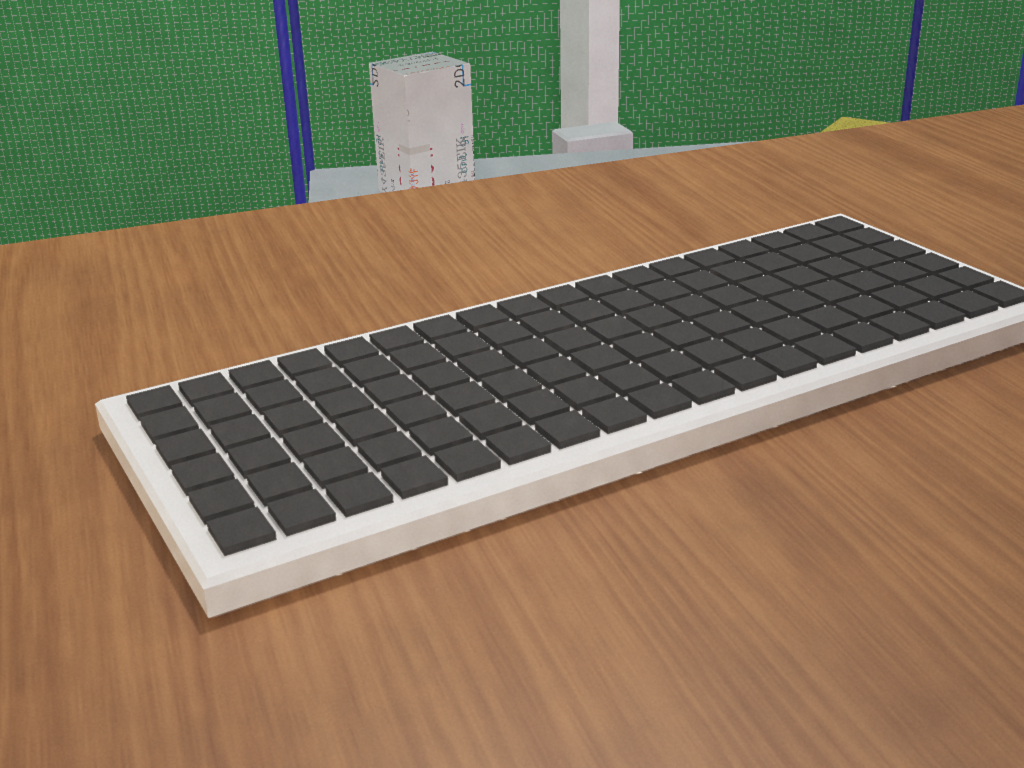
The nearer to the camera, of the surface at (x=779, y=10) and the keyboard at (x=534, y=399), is the keyboard at (x=534, y=399).
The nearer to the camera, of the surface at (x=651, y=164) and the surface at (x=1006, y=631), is the surface at (x=1006, y=631).
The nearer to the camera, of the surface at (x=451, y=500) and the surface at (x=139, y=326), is the surface at (x=451, y=500).
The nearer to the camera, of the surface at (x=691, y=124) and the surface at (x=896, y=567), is the surface at (x=896, y=567).
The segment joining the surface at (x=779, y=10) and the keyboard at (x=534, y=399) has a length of 2330mm.
